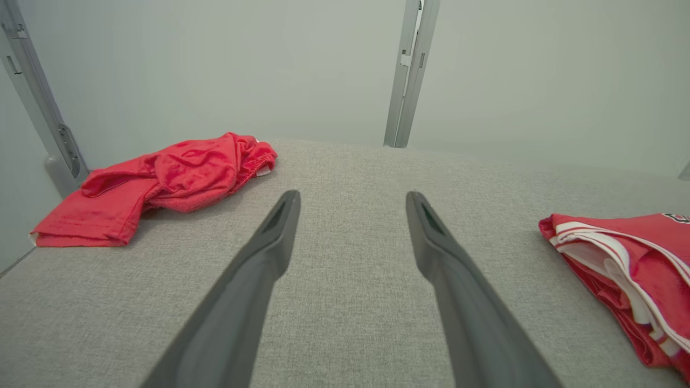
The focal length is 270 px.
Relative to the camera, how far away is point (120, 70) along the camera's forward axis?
2.300ft

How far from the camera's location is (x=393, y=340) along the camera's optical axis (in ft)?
0.625

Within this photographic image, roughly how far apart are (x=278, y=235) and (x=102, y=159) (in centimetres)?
109.1

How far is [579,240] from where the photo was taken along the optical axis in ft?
0.791

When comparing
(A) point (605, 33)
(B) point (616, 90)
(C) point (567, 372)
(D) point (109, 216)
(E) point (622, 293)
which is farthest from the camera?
(B) point (616, 90)

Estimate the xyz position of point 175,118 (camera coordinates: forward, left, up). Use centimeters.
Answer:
(77.2, 50.1, 19.9)

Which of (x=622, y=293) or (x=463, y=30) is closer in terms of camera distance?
(x=622, y=293)

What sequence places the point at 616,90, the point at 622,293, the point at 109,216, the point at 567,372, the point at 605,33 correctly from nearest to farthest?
the point at 567,372, the point at 622,293, the point at 109,216, the point at 605,33, the point at 616,90

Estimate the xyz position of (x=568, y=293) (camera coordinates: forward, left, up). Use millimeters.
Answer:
(228, -200, -97)

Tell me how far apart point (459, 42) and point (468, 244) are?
1.946ft

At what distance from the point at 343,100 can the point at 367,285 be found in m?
0.608

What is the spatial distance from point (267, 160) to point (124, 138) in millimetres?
763

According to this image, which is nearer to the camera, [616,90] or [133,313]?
[133,313]

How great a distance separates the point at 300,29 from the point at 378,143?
367 mm

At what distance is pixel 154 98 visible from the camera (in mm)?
741

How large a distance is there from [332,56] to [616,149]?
2.999 ft

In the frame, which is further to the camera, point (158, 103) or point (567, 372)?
point (158, 103)

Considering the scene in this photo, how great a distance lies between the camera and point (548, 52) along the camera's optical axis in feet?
2.153

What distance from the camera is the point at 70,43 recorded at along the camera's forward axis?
66.2 cm

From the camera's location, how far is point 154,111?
2.496ft

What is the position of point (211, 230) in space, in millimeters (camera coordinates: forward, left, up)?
(265, 134, -46)

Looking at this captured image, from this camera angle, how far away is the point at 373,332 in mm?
193

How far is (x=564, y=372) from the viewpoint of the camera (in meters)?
0.179
